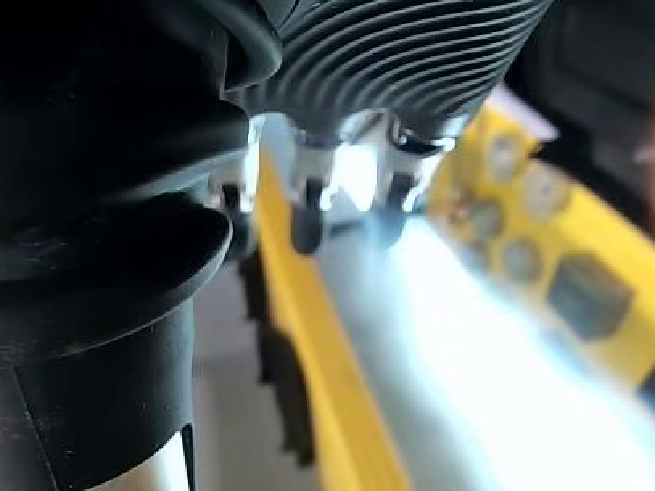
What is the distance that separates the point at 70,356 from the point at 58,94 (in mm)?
33

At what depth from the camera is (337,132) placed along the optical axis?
153 millimetres

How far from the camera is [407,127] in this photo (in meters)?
0.156

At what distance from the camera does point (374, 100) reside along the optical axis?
13.5 centimetres

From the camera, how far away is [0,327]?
0.054 m

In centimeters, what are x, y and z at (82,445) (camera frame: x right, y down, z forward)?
(-3.7, 3.0, 6.7)

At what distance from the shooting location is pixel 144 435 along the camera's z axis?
0.074 meters

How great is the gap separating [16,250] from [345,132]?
0.374 ft

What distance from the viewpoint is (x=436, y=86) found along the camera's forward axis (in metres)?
0.132

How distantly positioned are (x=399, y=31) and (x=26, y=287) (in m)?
0.092

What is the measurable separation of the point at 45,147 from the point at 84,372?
0.106 feet

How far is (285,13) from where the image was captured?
87 millimetres

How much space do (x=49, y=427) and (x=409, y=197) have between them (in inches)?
5.65

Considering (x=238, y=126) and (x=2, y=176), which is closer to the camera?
(x=2, y=176)

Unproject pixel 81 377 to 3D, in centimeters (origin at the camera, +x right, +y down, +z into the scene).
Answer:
(-3.5, 1.9, 6.3)

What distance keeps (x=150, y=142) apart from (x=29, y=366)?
0.034 meters

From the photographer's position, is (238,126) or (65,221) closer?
(65,221)

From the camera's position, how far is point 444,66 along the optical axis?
125 millimetres

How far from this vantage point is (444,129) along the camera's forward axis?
6.13 inches

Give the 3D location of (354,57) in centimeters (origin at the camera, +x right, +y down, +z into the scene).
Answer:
(0.5, -4.1, 11.7)
